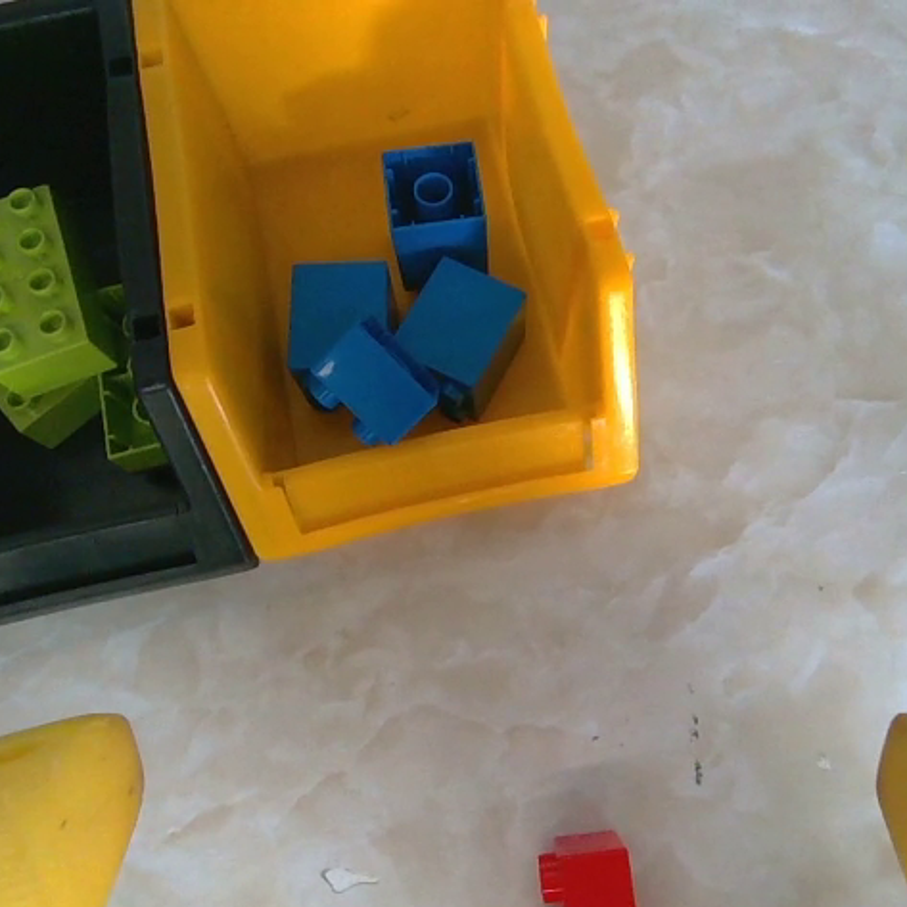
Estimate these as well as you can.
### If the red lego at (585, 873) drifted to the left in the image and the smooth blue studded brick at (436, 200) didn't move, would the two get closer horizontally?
Yes.

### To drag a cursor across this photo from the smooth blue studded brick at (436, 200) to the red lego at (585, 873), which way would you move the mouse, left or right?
Right.

